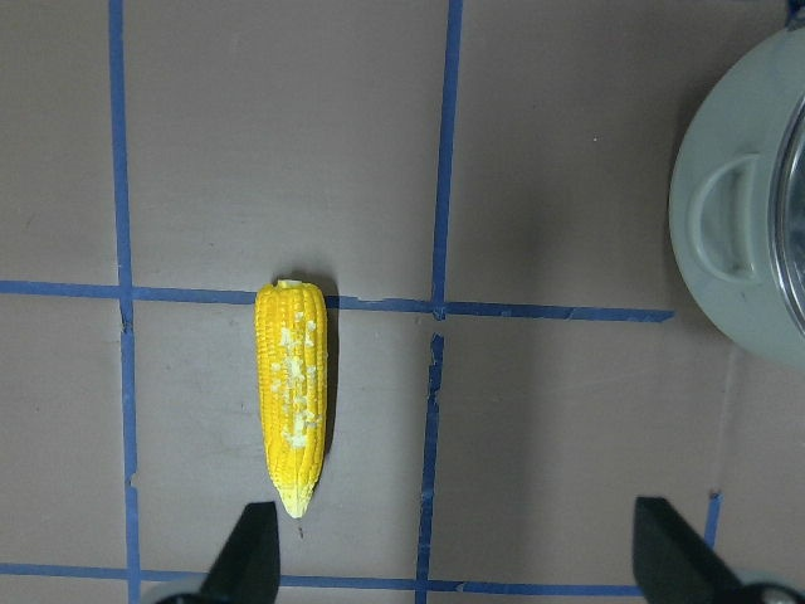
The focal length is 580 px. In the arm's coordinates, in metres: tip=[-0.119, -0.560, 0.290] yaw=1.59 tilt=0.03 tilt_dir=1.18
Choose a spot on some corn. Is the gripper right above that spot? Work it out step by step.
Corn: pixel (289, 308)
Where the gripper would land: (413, 330)
Offset right in the image: about -0.087 m
Offset up in the image: about 0.026 m
Image right, in the arm's axes = (cos(yaw), sin(yaw)) = (cos(1.59), sin(1.59)) = (-0.019, 1.000)
Image up, in the arm's axes = (-sin(yaw), cos(yaw)) = (-1.000, -0.019)
Move = offset right * image right + offset up * image up = -0.087 * (-0.019, 1.000) + 0.026 * (-1.000, -0.019) = (-0.024, -0.087) m
New position = tip + move = (-0.119, -0.560) + (-0.024, -0.087) = (-0.143, -0.647) m
Distance to move = sqrt((-0.024)^2 + (-0.087)^2) = 0.090 m
Lined up (within 0.02 m)? 0.090 >= 0.02, so no
